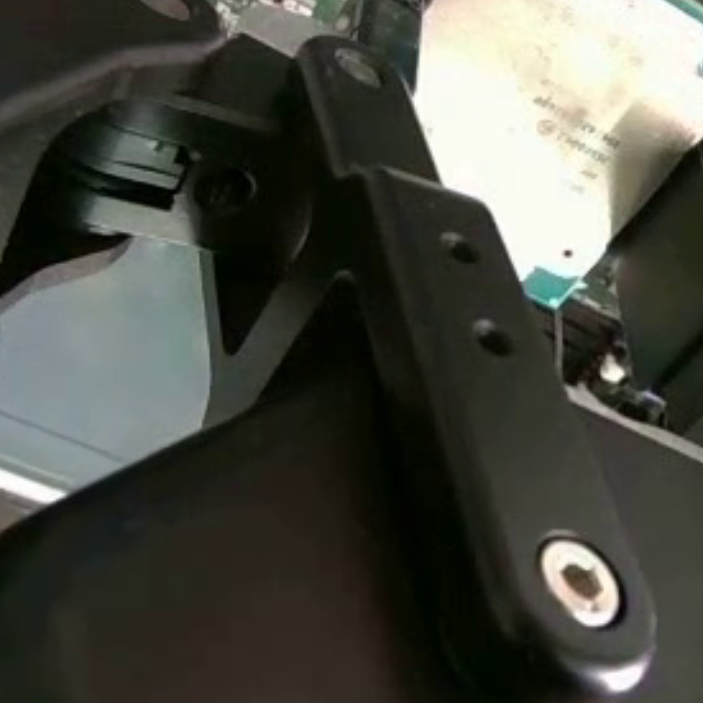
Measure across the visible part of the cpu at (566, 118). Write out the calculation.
Actual size: about 4.7 cm
Opposite edges: (421, 24), (661, 180)
Apparent size = sqrt((661 - 421)^2 + (180 - 24)^2) = 286 px
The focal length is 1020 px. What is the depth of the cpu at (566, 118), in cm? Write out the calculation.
Depth = focal length * actual size / apparent size = 1020 * 4.7 / 286 = 16.8 cm
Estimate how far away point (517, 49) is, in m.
0.15
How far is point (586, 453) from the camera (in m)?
0.08
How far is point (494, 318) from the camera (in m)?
0.09
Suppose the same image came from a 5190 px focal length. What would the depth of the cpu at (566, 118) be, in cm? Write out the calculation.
Depth = focal length * actual size / apparent size = 5190 * 4.7 / 286 = 85.3 cm
